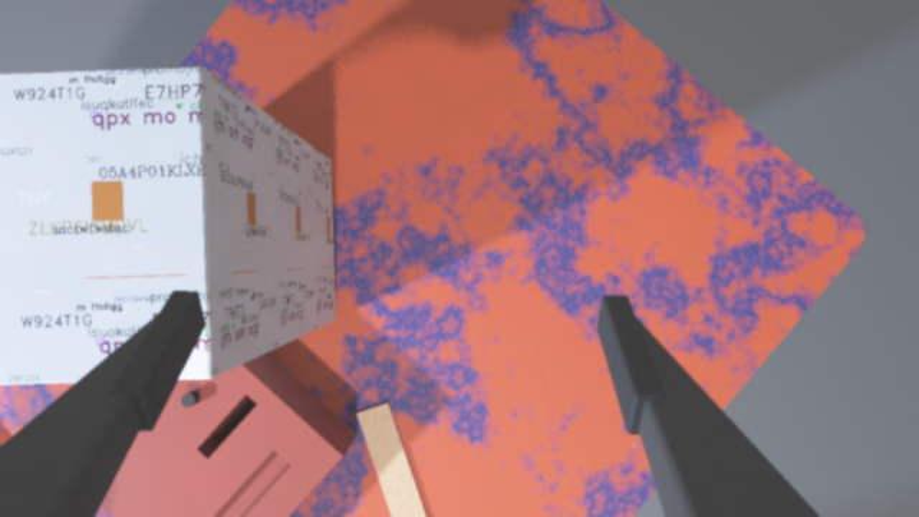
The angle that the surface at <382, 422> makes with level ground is 0 degrees.
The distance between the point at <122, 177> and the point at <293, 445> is 19.9 centimetres.
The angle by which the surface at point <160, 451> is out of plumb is 90 degrees.
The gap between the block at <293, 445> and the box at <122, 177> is 0.5 centimetres.
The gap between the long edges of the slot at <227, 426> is 0.8 centimetres.
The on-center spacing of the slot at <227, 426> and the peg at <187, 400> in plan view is 2.4 centimetres.
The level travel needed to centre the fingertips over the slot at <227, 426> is 13.9 centimetres.
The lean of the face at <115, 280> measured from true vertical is 90 degrees.
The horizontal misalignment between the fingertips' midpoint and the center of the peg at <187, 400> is 14.7 centimetres.
